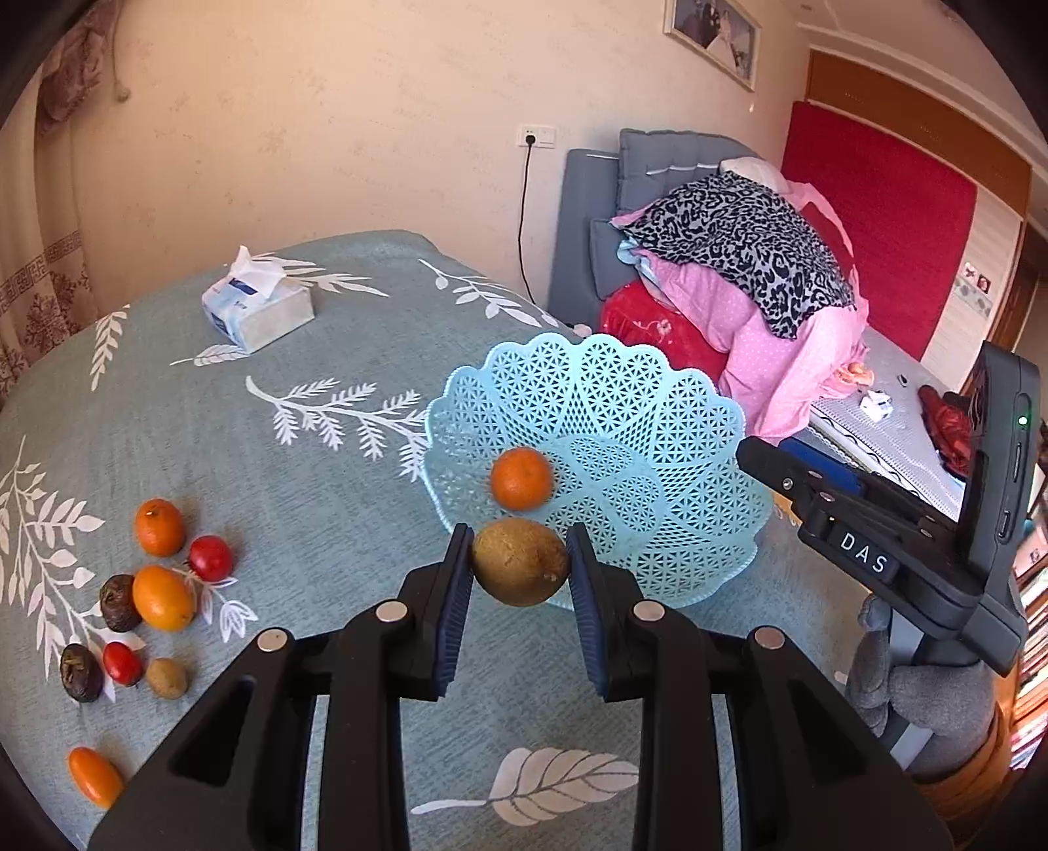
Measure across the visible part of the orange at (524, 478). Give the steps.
Physical size ≈ 3.9 cm
Opposite edges: (490, 478), (553, 478)
Apparent size = 553 - 490 = 63 px
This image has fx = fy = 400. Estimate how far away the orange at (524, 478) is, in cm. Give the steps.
Distance = focal length * physical size / apparent size = 400 * 3.9 / 63 = 24.8 cm
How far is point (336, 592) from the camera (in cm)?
20.0
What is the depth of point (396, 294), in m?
0.450
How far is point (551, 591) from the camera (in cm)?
10.8
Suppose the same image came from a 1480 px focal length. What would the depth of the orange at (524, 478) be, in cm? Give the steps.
Distance = focal length * physical size / apparent size = 1480 * 3.9 / 63 = 91.6 cm
